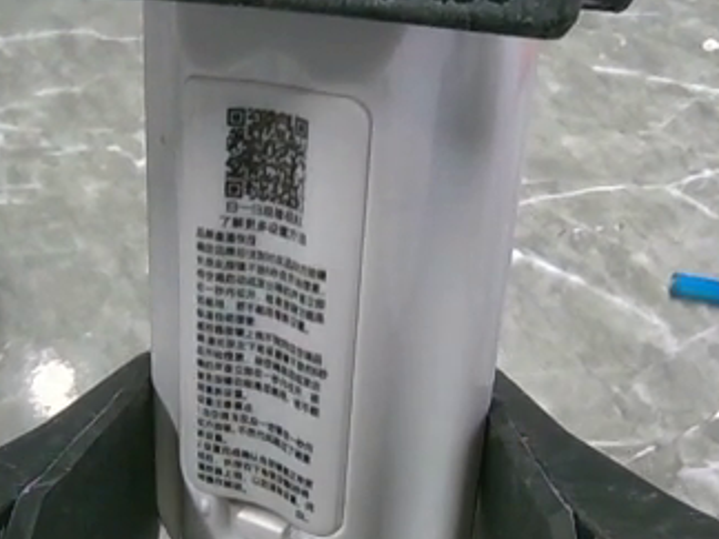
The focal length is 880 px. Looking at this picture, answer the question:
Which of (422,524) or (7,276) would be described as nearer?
(422,524)

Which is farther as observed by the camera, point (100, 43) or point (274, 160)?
point (100, 43)

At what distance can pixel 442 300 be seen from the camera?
3.96 inches

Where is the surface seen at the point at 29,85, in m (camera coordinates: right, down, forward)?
(-0.187, -0.104, 0.488)

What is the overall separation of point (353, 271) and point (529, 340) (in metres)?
0.318

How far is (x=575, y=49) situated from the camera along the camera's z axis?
0.487m

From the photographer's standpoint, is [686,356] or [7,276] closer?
[686,356]

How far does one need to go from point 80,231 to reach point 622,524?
402mm

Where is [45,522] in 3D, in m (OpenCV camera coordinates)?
(-0.029, 0.023, 0.080)

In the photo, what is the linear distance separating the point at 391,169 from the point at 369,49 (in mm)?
13

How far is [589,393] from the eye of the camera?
0.392 meters

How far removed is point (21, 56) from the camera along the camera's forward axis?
1.637 feet

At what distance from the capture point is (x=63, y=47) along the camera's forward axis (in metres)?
0.502

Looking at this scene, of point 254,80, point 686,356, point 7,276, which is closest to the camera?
point 254,80

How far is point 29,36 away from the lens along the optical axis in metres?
0.507

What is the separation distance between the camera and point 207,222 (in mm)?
105

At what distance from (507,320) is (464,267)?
0.317 meters

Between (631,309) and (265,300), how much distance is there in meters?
0.336

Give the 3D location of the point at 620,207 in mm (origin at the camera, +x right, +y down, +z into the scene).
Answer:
(130, -31, 438)

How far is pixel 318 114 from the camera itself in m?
0.095

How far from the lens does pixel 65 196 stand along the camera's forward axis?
1.483 ft

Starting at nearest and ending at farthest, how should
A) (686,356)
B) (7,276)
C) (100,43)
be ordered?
(686,356) → (7,276) → (100,43)
